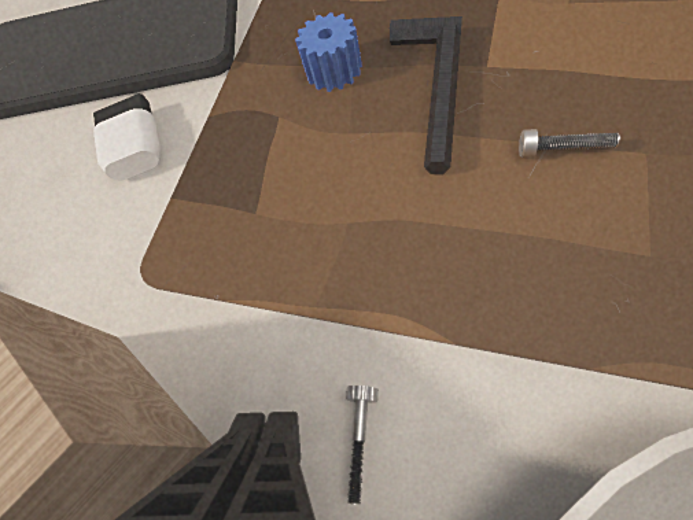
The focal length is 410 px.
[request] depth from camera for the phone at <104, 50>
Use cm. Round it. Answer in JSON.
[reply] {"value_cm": 21}
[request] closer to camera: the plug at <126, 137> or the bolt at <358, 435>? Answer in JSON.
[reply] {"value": "bolt"}
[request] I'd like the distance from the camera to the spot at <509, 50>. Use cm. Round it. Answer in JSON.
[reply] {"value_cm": 17}
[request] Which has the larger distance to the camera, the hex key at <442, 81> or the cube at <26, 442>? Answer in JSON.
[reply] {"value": "hex key"}
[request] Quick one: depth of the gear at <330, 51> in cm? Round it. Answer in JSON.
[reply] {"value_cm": 17}
